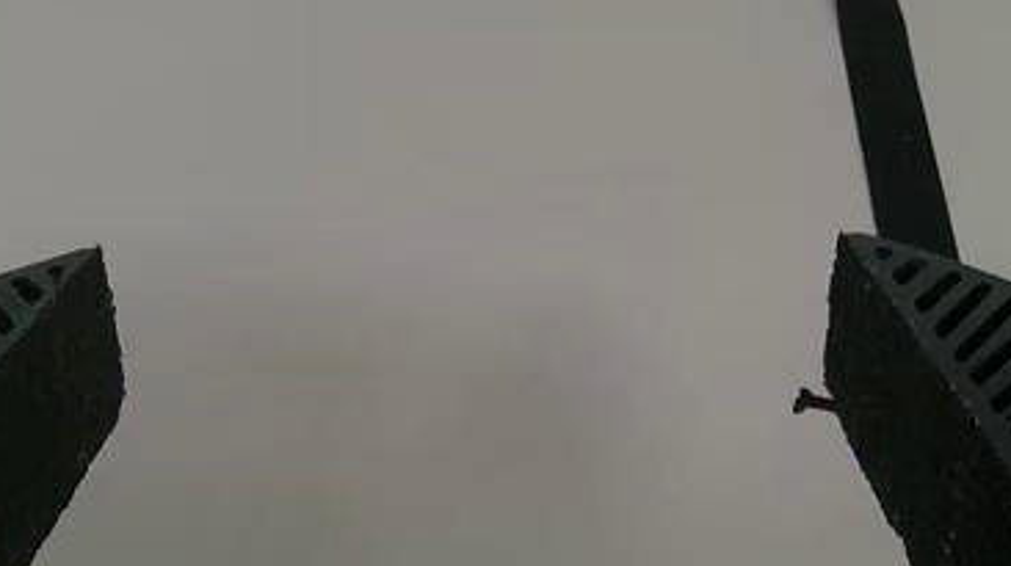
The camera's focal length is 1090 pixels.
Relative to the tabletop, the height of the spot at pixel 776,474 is 0.0 centimetres.
